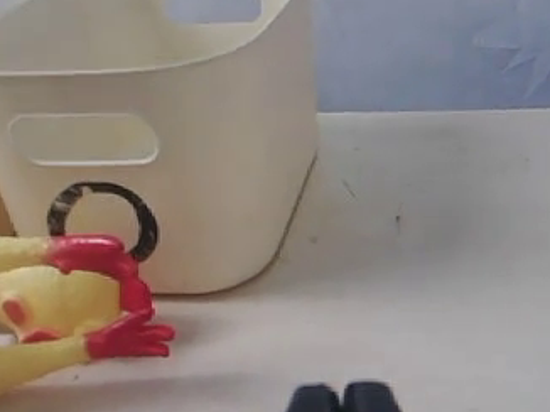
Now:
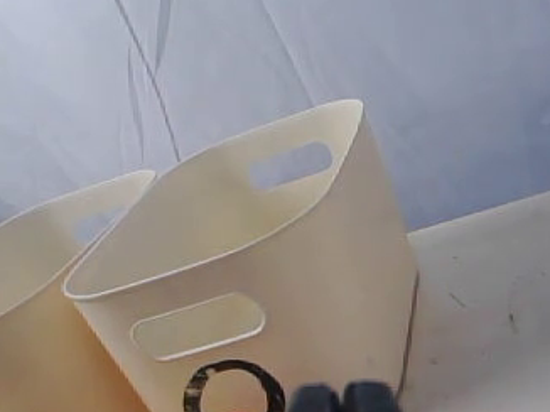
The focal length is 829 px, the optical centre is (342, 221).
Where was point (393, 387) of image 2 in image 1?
[268, 255]
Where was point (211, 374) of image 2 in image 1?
[86, 192]
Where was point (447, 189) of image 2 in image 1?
[362, 81]
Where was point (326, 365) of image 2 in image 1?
[209, 216]
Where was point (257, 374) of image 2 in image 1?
[135, 204]
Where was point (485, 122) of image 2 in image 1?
[418, 24]
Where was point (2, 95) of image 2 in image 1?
out of view
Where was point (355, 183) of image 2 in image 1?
[285, 40]
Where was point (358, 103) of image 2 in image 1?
out of view
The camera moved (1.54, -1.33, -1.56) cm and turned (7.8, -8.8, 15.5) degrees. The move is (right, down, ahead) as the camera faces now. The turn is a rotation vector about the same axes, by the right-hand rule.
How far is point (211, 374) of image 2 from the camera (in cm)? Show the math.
Match in image 1: (86, 192)
Lens distortion: small
Corrected for the turn = (86, 192) rotated by (-7.8, 8.8, -15.5) degrees = (234, 354)
Disparity in x = 234 - 211 = 23 px
Pixels from centre = 234 - 342 = -108 px
Depth = (focal length * move right - pixels from centre * move ahead) / disparity = (829 * 1.54 - (-108) * (-1.56)) / 23 = (1276.66 - 168.48) / 23 = 1108.18 / 23 = 48.2 cm
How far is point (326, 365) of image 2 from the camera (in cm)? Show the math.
Match in image 1: (209, 216)
Lens distortion: small
Corrected for the turn = (209, 216) rotated by (-7.8, 8.8, -15.5) degrees = (354, 346)
Disparity in x = 354 - 326 = 28 px
Pixels from centre = 354 - 342 = 12 px
Depth = (focal length * move right - pixels from centre * move ahead) / disparity = (829 * 1.54 - 12 * (-1.56)) / 28 = (1276.66 - (-18.72)) / 28 = 1295.38 / 28 = 46.3 cm
